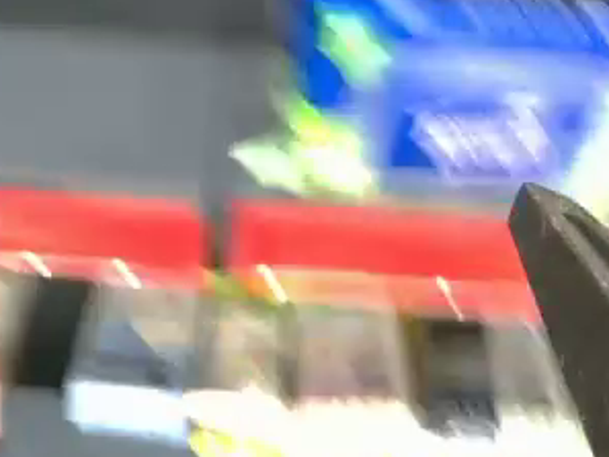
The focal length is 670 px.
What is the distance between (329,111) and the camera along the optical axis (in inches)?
11.97

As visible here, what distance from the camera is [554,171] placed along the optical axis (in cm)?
35.4

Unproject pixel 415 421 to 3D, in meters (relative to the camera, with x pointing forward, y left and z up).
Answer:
(0.669, -0.104, -0.185)

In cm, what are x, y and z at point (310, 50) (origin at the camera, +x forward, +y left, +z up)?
(28.1, -0.2, 7.4)

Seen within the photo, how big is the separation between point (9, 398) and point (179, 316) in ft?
0.657

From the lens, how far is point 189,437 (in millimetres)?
688

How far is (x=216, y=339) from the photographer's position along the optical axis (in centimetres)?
72.1

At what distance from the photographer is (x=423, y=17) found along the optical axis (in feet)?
0.915

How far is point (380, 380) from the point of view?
2.264 ft

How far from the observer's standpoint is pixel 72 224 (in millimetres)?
322

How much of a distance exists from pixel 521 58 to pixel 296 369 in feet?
1.587

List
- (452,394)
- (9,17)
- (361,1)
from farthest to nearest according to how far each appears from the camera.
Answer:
(452,394), (9,17), (361,1)

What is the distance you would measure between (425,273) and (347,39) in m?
0.134

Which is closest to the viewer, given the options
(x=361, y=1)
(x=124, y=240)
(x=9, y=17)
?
(x=361, y=1)

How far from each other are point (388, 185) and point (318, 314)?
39.8 cm

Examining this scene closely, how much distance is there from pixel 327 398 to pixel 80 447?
25.4cm

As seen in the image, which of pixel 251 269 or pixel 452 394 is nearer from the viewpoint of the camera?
pixel 251 269

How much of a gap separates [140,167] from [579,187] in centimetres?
22.4

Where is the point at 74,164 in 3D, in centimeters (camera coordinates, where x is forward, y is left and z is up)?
(32.8, 11.5, 3.2)

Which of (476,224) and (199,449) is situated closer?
(476,224)

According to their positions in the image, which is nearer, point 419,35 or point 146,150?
point 419,35

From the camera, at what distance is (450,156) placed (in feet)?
1.088

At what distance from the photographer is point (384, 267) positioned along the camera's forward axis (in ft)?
1.162
